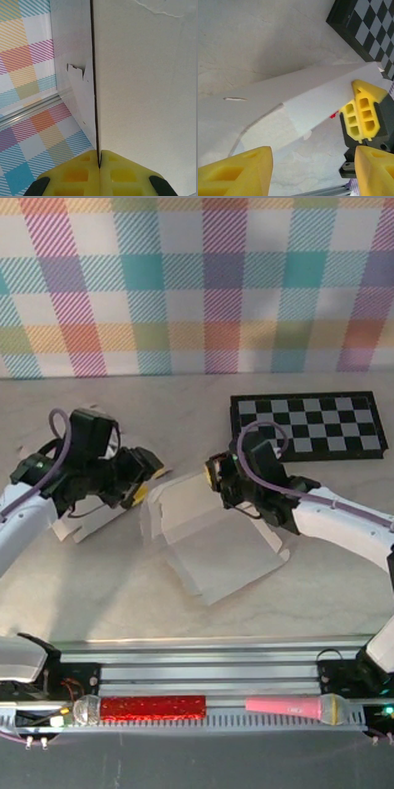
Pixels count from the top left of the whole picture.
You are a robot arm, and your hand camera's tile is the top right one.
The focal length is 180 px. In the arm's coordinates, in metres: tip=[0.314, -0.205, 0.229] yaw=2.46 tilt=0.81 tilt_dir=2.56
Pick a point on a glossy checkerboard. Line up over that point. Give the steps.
Glossy checkerboard: at (373, 19)
Going straight down, the gripper lands at: (266, 122)
Gap right in the picture ≈ 0.358 m
Gap up in the picture ≈ 0.060 m
Picture right, in the arm's axes = (cos(yaw), sin(yaw)) = (cos(2.46), sin(2.46)) = (-0.777, 0.630)
Picture up, in the arm's axes = (-sin(yaw), cos(yaw)) = (-0.630, -0.777)
Move = gap right × picture right + gap up × picture up = 0.358 × (-0.777, 0.630) + 0.060 × (-0.630, -0.777) = (-0.316, 0.179) m
New position = tip + move = (0.314, -0.205) + (-0.316, 0.179) = (-0.002, -0.026) m
Length of the move = √((-0.316)² + 0.179²) = 0.363 m
Lined up before the move (within 0.02 m)? 0.363 ≥ 0.02, so no
